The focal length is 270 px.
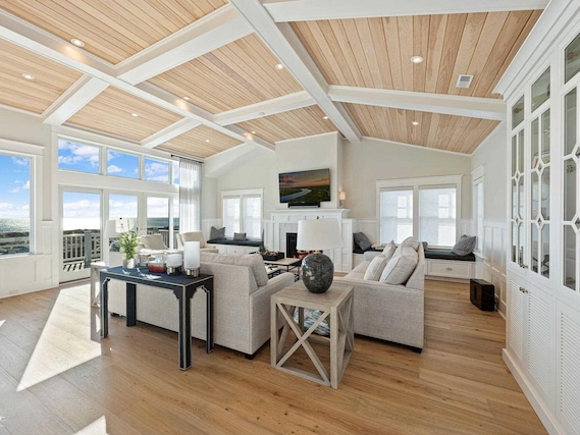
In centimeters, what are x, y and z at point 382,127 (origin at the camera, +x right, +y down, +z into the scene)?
(182, -177, 537)

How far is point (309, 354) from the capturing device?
2140 mm

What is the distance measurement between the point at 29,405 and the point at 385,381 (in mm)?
2594

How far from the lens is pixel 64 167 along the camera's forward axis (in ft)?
16.6

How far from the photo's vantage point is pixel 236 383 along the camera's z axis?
82.4 inches

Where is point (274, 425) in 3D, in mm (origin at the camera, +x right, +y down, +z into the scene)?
(-100, 1314, 1690)

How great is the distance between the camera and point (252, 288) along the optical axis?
2.47 metres

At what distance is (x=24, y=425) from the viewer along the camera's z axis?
5.32ft

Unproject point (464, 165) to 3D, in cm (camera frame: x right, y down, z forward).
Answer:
(361, -108, 571)

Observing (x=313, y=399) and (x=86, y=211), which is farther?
(x=86, y=211)

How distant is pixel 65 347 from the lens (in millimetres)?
2559

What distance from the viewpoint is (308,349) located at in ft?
7.06

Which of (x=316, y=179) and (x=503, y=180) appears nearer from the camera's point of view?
(x=503, y=180)

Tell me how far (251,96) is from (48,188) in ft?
13.2

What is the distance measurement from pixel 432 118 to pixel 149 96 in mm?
4288

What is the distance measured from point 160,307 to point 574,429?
330 cm

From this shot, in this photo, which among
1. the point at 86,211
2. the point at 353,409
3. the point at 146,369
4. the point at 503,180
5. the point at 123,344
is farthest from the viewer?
the point at 86,211

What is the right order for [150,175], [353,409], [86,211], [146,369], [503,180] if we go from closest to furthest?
[353,409] → [146,369] → [503,180] → [86,211] → [150,175]

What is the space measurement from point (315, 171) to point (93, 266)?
4.66 meters

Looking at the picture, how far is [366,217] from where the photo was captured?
659 cm

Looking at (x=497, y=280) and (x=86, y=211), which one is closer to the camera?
(x=497, y=280)

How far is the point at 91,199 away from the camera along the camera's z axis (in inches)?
216

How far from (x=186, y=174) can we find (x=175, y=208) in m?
1.01
